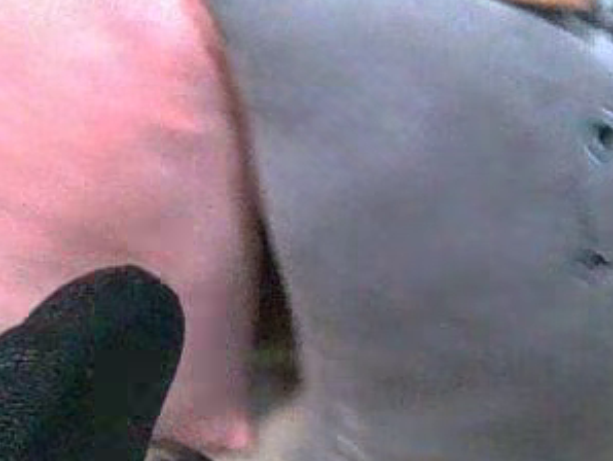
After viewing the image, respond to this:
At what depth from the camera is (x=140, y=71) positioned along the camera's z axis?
385 mm

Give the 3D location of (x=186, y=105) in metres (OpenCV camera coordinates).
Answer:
(-0.054, -0.057, 0.388)

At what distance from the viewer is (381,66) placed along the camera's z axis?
1.204 feet

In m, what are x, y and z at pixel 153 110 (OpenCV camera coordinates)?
(-0.070, -0.055, 0.393)

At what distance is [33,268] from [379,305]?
0.198 meters

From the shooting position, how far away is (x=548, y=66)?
1.113 ft

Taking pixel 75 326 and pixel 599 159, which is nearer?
pixel 75 326

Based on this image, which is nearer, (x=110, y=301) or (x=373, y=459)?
(x=110, y=301)

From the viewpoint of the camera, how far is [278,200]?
425 millimetres

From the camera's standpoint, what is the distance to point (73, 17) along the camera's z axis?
0.389 meters

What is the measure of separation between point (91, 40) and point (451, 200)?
17.8 cm

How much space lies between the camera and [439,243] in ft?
1.284

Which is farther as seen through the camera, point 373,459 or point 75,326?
point 373,459

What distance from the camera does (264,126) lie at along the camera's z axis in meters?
0.397

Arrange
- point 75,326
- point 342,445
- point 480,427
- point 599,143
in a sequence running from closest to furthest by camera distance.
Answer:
1. point 75,326
2. point 599,143
3. point 480,427
4. point 342,445

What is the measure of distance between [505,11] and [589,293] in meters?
0.134

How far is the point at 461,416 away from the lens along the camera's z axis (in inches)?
17.98

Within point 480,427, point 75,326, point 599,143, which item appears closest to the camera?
point 75,326

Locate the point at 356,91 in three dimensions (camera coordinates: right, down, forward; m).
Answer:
(0.023, -0.062, 0.375)

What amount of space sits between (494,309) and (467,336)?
0.024m

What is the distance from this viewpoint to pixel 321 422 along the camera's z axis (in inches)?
21.36

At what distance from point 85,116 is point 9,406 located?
1.156ft

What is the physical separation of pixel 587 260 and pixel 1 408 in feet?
1.104
